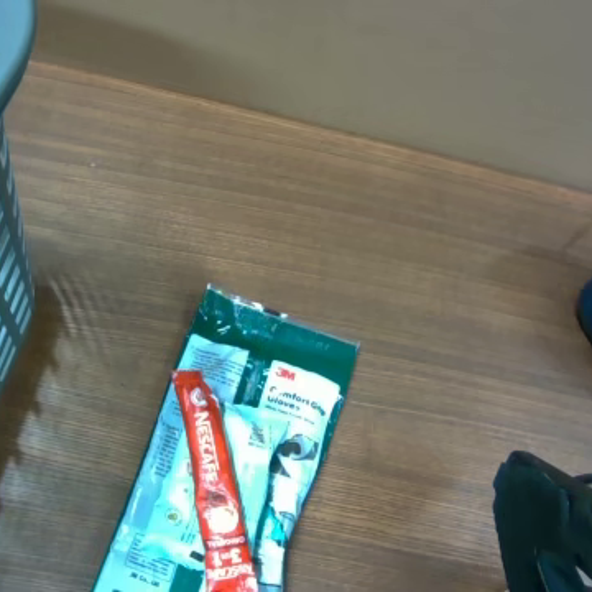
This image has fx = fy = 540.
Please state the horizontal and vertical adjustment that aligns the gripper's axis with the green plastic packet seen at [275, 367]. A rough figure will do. right: 0.05 m; down: 0.17 m
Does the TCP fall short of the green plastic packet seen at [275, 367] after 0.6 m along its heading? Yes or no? no
